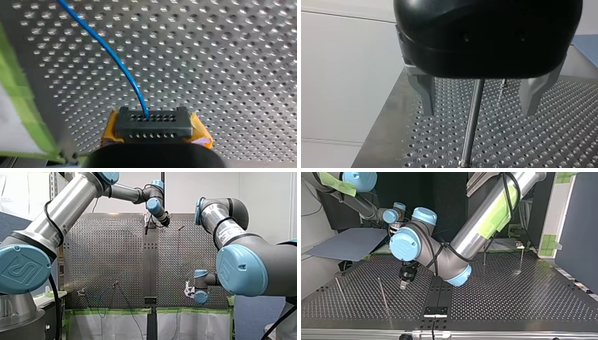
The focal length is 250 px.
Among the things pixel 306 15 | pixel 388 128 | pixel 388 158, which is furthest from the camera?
pixel 306 15

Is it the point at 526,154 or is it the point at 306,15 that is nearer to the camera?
the point at 526,154

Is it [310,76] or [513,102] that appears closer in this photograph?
[513,102]

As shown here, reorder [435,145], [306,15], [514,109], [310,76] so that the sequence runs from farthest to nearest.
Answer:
[310,76]
[306,15]
[514,109]
[435,145]

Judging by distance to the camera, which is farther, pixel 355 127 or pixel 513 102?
pixel 355 127

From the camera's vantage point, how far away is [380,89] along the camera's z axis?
1270mm

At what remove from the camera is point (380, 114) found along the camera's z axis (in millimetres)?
407

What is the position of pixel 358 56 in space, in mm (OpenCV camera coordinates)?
(-421, -129, 1209)

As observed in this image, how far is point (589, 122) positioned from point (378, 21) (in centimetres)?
95.9

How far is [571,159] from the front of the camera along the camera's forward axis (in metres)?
0.352

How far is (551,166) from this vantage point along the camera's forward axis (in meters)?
0.331

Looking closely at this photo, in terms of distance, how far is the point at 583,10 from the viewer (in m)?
1.221

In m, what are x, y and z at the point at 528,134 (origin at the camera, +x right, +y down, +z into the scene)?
(0.130, 0.083, 0.406)

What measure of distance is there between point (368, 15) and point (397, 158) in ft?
3.217

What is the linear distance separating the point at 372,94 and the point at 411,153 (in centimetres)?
101.5

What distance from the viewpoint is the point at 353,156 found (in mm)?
1305

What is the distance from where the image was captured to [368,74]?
1242 mm

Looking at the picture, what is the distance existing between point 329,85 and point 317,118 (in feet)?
0.688

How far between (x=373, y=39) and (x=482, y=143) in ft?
3.113

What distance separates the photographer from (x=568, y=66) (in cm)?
122.7

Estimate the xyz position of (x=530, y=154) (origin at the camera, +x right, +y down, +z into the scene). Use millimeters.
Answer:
(115, 100, 352)

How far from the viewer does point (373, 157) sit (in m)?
0.308

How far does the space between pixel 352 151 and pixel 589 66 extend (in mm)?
1284
